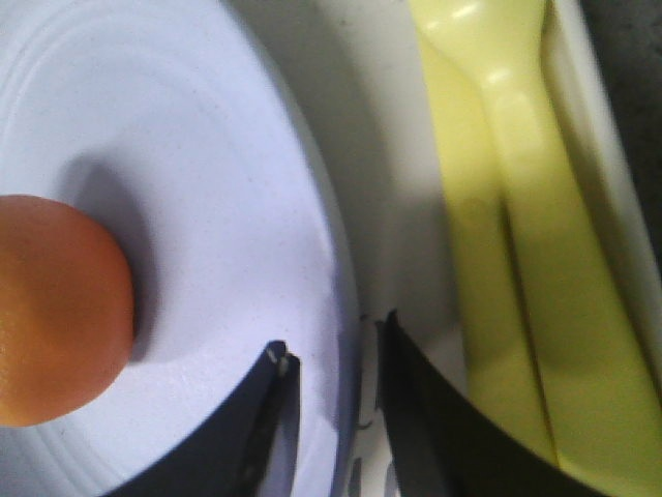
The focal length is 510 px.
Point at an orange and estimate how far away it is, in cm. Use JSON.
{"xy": [65, 274], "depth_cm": 14.4}
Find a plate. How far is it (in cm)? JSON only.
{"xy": [148, 114], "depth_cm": 16.2}
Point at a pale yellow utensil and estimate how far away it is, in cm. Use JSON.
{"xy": [601, 398], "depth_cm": 9.8}
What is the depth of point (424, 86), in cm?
11.7
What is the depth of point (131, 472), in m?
0.191
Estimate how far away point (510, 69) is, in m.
0.097
